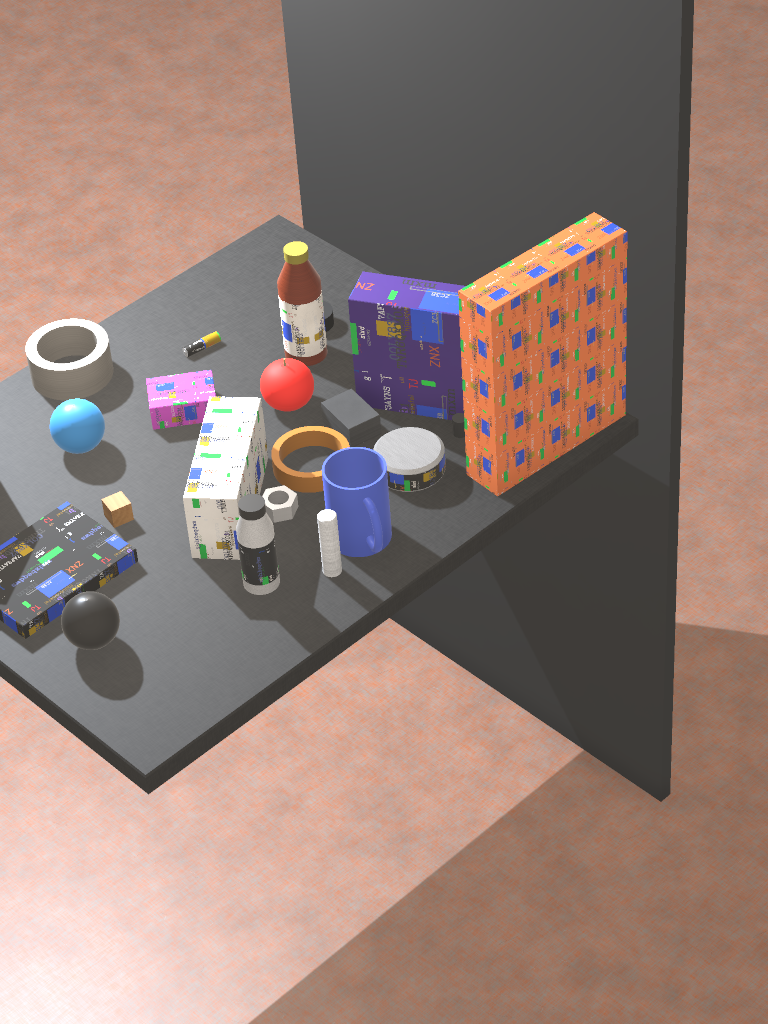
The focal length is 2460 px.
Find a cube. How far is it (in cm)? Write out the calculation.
Pixel: (117, 509)
Endpoints: (111, 495), (123, 523)
Span in pixels = sqrt((123 - 111)^2 + (523 - 495)^2) = 30 px
True span: about 3.6 cm
Depth = focal length * true span / span in pixels = 2460 * 3.6 / 30 = 295.2 cm
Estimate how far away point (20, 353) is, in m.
4.349
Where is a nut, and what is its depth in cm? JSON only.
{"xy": [278, 498], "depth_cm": 289.9}
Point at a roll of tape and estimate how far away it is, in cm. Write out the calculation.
Pixel: (73, 373)
Endpoints: (29, 367), (110, 351)
Span in pixels = sqrt((110 - 29)^2 + (367 - 351)^2) = 83 px
True span: about 10.1 cm
Depth = focal length * true span / span in pixels = 2460 * 10.1 / 83 = 299.3 cm
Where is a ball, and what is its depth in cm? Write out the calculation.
Pixel: (77, 426)
Endpoints: (58, 406), (96, 444)
Span in pixels = sqrt((96 - 58)^2 + (444 - 406)^2) = 54 px
True span: about 6.5 cm
Depth = focal length * true span / span in pixels = 2460 * 6.5 / 54 = 296.1 cm
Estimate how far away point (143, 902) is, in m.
3.417
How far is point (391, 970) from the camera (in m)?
3.306
